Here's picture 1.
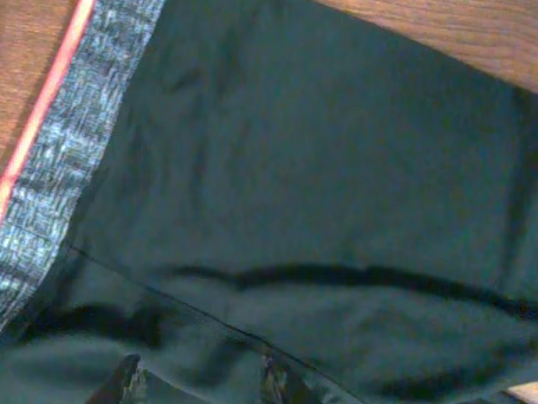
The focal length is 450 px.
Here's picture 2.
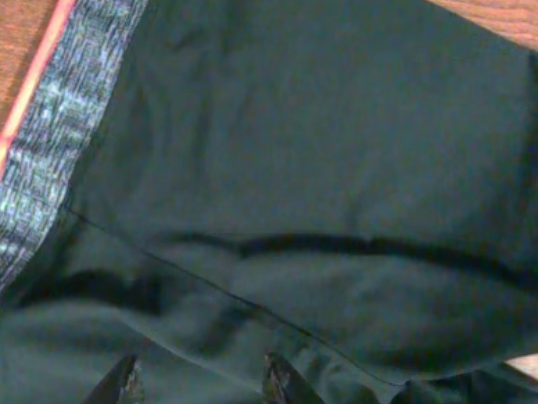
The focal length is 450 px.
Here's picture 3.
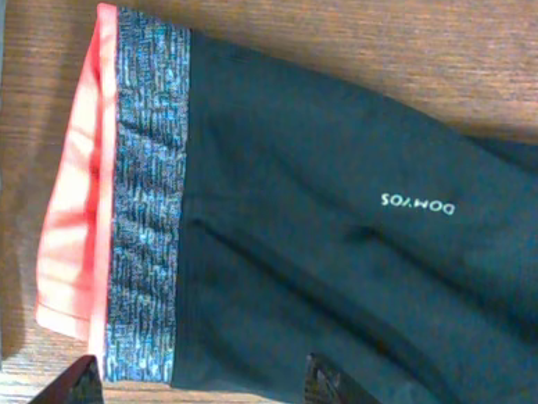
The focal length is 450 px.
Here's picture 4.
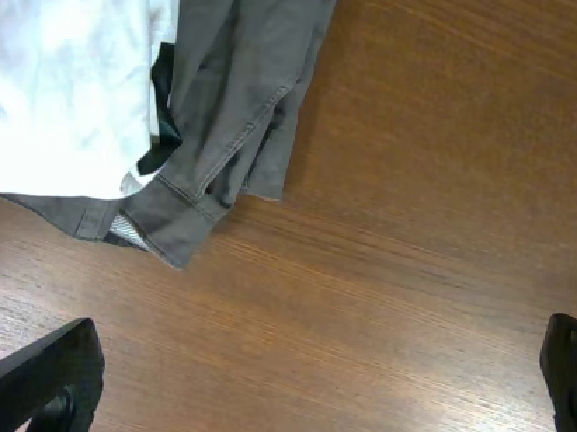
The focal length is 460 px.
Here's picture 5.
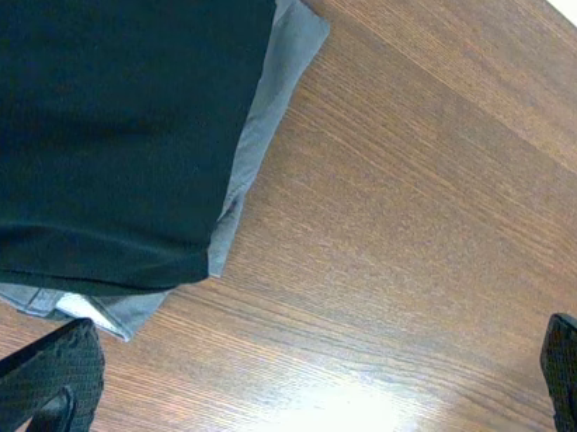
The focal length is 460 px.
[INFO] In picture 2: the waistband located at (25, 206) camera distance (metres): 0.251
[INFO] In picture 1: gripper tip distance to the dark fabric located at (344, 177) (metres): 0.221
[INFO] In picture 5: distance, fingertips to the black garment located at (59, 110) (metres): 0.191
